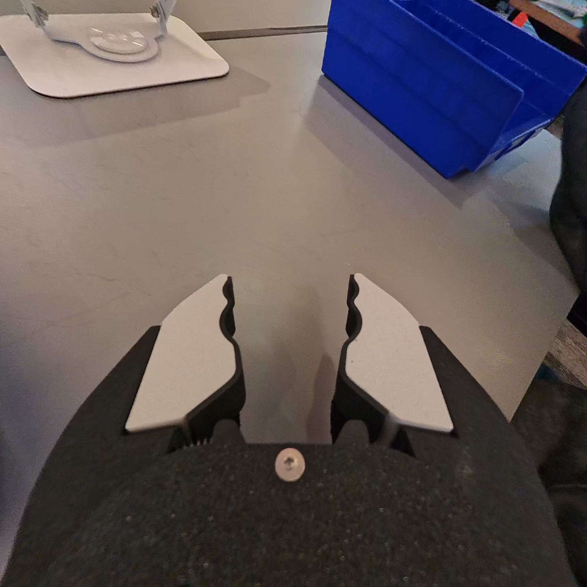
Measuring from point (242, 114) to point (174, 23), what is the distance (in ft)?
0.704

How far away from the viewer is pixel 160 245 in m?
0.199

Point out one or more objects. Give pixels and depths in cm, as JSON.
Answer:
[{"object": "bare grey table", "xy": [222, 190], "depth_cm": 23.9}, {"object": "bin", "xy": [422, 95], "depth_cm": 29.3}]

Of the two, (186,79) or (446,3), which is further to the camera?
(446,3)

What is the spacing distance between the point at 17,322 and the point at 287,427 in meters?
0.184

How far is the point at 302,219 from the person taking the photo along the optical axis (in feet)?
0.796

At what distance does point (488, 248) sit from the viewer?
278mm

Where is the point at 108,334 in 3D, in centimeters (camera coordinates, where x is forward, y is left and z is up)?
(16.3, 12.2, -2.7)

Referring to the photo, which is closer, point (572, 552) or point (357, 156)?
point (572, 552)

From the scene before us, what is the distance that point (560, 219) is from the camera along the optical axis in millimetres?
303

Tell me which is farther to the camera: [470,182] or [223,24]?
[223,24]

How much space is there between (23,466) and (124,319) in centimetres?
8.6

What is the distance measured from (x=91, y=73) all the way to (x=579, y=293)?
1.945 ft

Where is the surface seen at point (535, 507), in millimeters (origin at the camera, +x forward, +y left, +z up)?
(47, -46, -41)

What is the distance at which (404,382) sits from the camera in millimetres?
69

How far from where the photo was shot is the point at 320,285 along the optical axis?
213 mm

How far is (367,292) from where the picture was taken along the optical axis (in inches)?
4.26

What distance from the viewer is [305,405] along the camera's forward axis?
16.7cm
